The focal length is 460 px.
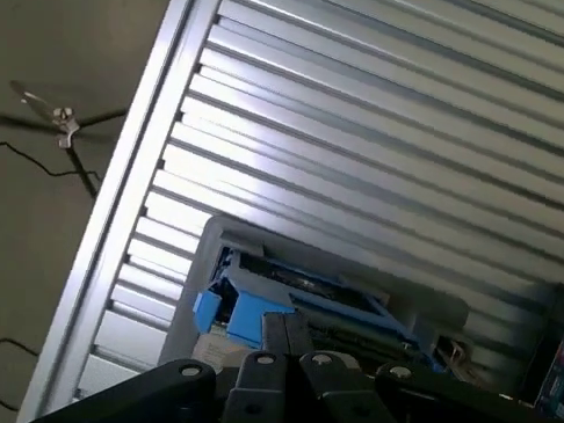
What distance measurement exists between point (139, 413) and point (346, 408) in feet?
0.133

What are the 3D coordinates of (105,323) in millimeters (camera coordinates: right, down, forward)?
(-141, 90, 356)

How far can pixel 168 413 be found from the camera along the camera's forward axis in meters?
0.095

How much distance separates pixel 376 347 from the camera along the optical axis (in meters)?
0.211

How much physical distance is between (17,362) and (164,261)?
1.148 m

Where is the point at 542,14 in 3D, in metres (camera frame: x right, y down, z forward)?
(0.199, -0.151, 0.358)

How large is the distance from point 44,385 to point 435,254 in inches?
12.98

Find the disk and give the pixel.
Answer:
[301,290]

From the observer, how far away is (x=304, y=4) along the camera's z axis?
0.349 meters

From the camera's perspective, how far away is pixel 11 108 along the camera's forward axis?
3.912 feet

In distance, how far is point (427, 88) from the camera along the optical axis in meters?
0.358

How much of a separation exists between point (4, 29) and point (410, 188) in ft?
4.216

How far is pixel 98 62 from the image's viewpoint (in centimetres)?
118.9

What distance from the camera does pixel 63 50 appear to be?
3.893 feet

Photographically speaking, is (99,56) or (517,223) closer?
(517,223)

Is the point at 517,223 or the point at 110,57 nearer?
the point at 517,223

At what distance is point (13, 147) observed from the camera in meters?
1.201

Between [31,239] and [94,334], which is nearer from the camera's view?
[94,334]
